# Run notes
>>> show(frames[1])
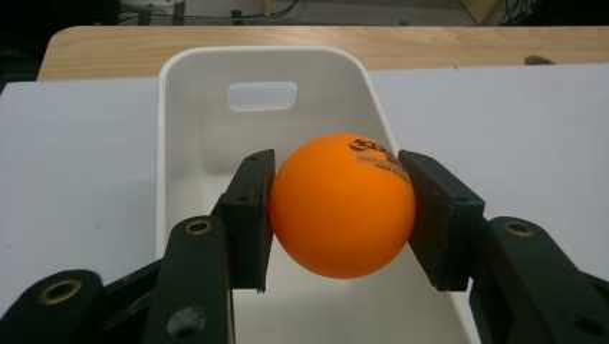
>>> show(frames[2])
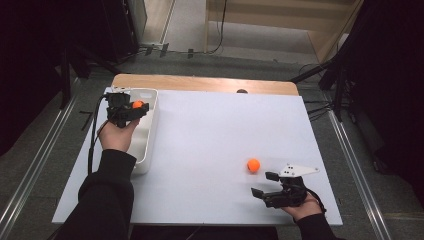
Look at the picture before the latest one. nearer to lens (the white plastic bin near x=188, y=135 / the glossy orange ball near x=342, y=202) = glossy orange ball
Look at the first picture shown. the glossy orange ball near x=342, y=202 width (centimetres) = 4.0
